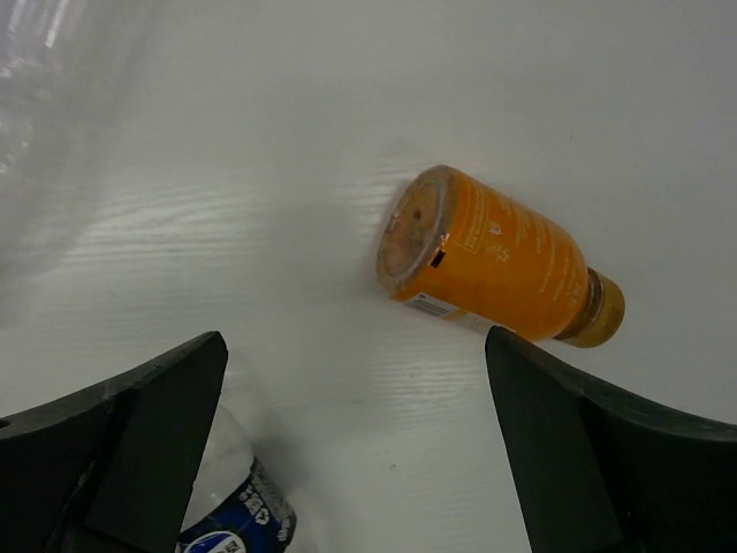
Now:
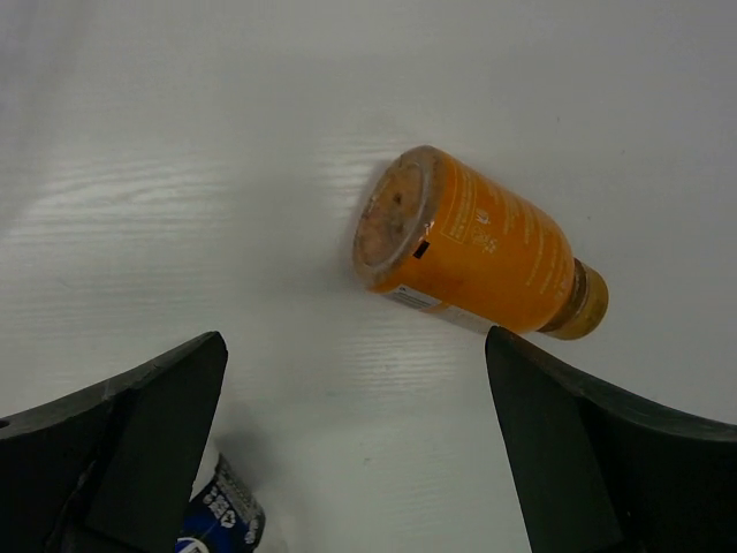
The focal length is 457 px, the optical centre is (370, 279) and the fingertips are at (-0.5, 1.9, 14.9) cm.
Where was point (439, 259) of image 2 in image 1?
[455, 268]
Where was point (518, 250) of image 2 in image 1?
[531, 259]
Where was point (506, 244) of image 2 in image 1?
[518, 253]
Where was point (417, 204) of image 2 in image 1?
[434, 218]
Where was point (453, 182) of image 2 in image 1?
[467, 197]
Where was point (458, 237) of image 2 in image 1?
[472, 247]
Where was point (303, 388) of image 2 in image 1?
[331, 396]
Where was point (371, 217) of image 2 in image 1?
[393, 232]
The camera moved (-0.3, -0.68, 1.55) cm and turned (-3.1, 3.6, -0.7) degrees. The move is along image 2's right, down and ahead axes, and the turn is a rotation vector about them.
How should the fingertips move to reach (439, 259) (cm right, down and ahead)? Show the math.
Same point in image 1: (455, 268)
Lens distortion: small
Corrected for the turn = (455, 268) rotated by (3.1, -3.6, 0.7) degrees = (426, 244)
Parallax in y = 244 - 259 = -15 px
Pixels from centre = 244 - 279 = -35 px
Depth = (focal length × move down - pixels from centre × move ahead) / parallax = (457 × (-0.68) - (-35) × 1.55) / (-15) = (-310.76 - (-54.25)) / (-15) = -256.51 / (-15) = 17.1 cm
Right of the camera = (x - centre x) × depth / focal length = (439 - 370) × 17.1 / 457 = 2.6 cm
Down from the camera = (y - centre y) × depth / focal length = (259 - 279) × 17.1 / 457 = -0.7 cm
From the fingertips = (right, down, depth) - fingertips = (2.6, -0.7, 17.1) - (-0.5, 1.9, 14.9) = (3.1, -2.6, 2.2) cm
Would the fingertips close on that exact spot? no
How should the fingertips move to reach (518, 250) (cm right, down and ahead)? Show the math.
Same point in image 1: (531, 259)
Lens distortion: small
Corrected for the turn = (531, 259) rotated by (3.1, -3.6, 0.7) degrees = (500, 237)
Parallax in x = 500 - 518 = -18 px
Pixels from centre = 500 - 370 = 130 px
Depth = (focal length × move right - pixels from centre × move ahead) / parallax = (457 × (-0.3) - 130 × 1.55) / (-18) = (-137.1 - 201.5) / (-18) = -338.6 / (-18) = 18.8 cm
Right of the camera = (x - centre x) × depth / focal length = (518 - 370) × 18.8 / 457 = 6.1 cm
Down from the camera = (y - centre y) × depth / focal length = (250 - 279) × 18.8 / 457 = -1.2 cm
From the fingertips = (right, down, depth) - fingertips = (6.1, -1.2, 18.8) - (-0.5, 1.9, 14.9) = (6.6, -3.1, 3.9) cm
Would the fingertips close on that exact spot? no
